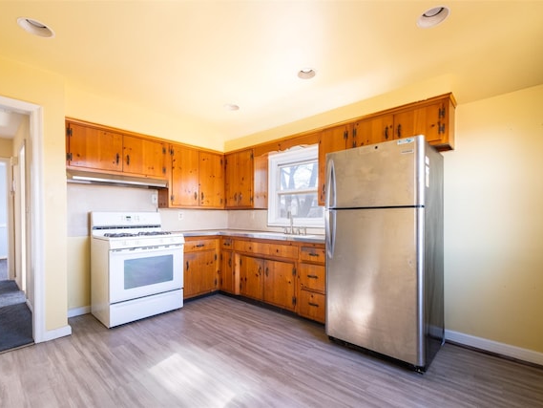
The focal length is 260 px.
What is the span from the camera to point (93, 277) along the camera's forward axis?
10.3 feet

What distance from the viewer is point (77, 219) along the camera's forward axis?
3.21 metres

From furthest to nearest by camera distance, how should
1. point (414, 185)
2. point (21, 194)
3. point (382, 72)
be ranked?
1. point (21, 194)
2. point (382, 72)
3. point (414, 185)

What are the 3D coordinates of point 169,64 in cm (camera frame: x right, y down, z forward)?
(-91, -125, 237)

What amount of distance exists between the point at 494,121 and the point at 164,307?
401 centimetres

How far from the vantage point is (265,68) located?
7.82 ft

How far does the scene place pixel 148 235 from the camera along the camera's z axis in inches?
125

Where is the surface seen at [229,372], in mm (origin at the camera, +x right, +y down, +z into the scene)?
(-323, 1298, 2036)

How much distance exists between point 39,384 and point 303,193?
326 cm

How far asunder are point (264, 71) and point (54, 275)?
2816 mm

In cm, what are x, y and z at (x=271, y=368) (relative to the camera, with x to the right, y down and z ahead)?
(0, 131, 209)

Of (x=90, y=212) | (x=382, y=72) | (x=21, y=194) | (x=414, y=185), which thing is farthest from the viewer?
(x=21, y=194)

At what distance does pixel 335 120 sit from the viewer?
3.17 m

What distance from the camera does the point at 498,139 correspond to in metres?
2.40

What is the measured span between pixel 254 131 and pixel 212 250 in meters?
1.95

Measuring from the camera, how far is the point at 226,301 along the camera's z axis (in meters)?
3.70

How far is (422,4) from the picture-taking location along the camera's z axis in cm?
158

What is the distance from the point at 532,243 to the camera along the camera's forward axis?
88.1 inches

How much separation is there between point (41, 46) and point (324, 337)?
3560 mm

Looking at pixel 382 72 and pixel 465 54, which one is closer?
pixel 465 54

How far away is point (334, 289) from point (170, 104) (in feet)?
9.47

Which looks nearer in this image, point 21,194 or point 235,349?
point 235,349

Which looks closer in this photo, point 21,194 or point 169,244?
point 169,244
